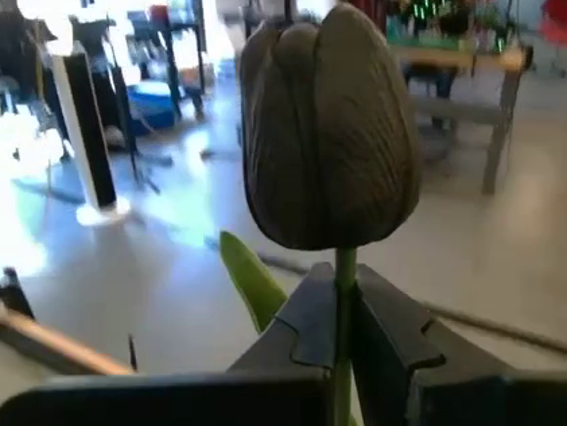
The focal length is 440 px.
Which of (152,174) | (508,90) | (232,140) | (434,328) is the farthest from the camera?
(232,140)

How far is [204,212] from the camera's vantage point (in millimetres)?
2658

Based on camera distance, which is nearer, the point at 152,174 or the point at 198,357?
the point at 198,357

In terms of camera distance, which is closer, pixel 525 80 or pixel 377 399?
pixel 377 399

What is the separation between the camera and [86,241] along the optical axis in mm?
2395

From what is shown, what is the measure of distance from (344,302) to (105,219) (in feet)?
8.831

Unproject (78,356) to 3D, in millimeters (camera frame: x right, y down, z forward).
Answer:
(-251, 177, 554)

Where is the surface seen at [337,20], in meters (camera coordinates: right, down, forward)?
(0.011, -0.038, 0.085)

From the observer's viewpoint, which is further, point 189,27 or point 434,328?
point 189,27

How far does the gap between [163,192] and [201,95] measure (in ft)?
5.495

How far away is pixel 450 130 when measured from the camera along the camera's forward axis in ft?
10.547

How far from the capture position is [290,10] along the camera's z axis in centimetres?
308.1

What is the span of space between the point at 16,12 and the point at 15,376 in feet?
7.085

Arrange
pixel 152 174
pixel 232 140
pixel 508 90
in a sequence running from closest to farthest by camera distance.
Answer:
pixel 508 90
pixel 152 174
pixel 232 140

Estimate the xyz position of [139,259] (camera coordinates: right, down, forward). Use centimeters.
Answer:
(-71.9, 23.3, 224.2)

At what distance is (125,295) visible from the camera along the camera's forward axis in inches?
78.93

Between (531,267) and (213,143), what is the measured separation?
2488 mm

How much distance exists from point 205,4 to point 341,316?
479.6 cm

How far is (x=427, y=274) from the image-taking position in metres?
2.098

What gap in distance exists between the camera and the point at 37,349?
57.0 cm

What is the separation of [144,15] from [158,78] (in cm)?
53.9

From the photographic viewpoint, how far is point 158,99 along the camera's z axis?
12.698 ft

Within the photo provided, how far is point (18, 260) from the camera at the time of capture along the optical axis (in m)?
2.244
